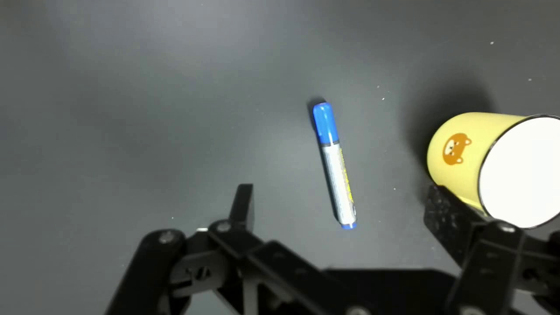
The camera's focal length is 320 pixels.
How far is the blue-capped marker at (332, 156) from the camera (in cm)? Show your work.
Actual size ≈ 13.2 cm
Edge pixels: (320, 103), (349, 229)
Apparent size = √((349 − 320)² + (229 − 103)²) = 129 px
Depth = focal length × actual size ÷ apparent size = 320 × 13.2 ÷ 129 = 32.7 cm
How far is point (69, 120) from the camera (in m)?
0.28
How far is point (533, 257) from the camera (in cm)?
11.0
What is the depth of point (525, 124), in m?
0.25
